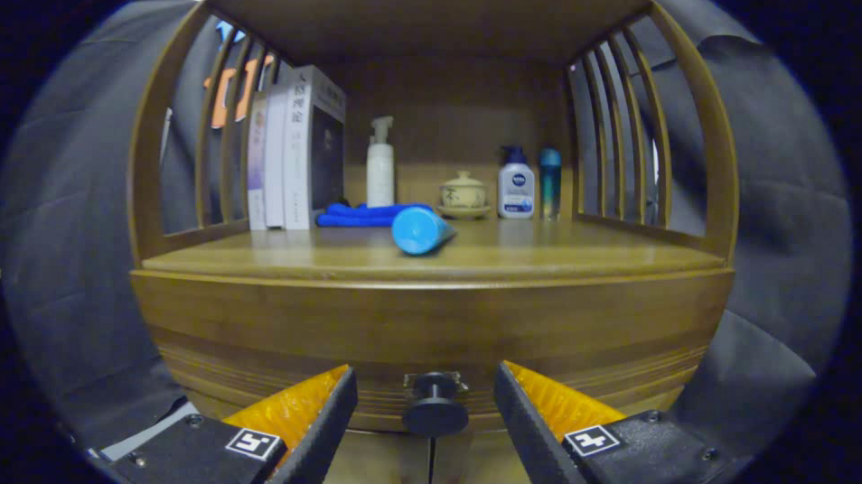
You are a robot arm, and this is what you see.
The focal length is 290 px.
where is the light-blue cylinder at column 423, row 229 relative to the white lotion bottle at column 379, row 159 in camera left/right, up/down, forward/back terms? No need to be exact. right by 74 mm, down by 160 mm, back by 253 mm
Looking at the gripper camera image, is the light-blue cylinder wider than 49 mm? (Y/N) N
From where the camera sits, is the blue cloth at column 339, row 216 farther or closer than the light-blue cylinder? farther
